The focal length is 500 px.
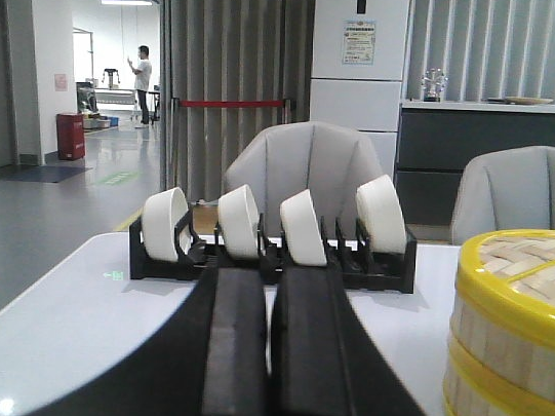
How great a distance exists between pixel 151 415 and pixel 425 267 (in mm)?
795

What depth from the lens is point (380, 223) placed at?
0.711m

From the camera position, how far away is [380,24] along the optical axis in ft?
10.012

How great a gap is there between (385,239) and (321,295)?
24.68 inches

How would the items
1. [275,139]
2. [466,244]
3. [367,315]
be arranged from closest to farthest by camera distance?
[466,244], [367,315], [275,139]

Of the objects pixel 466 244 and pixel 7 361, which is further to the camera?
pixel 7 361

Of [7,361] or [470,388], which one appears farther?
[7,361]

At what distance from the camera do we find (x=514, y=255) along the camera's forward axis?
0.413 meters

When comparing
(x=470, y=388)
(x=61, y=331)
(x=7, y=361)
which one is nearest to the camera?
(x=470, y=388)

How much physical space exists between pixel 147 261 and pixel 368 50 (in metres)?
2.701

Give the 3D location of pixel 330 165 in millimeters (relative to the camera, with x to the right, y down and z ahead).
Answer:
(164, -130, 1544)

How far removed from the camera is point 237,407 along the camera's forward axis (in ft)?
0.245

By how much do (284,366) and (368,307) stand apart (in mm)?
601

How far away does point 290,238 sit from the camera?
0.708 metres

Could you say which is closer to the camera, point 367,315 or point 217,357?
point 217,357

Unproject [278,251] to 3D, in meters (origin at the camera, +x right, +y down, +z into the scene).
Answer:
(0.002, 0.068, 0.793)

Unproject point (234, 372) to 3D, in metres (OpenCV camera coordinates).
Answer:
(-0.007, 0.026, 0.081)

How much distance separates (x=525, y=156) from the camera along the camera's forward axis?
1116mm

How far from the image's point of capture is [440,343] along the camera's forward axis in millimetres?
581

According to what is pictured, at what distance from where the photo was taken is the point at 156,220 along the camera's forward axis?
0.709 meters

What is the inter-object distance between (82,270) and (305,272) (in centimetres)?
70.4

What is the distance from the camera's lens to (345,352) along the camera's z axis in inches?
3.41

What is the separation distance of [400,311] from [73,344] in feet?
1.293
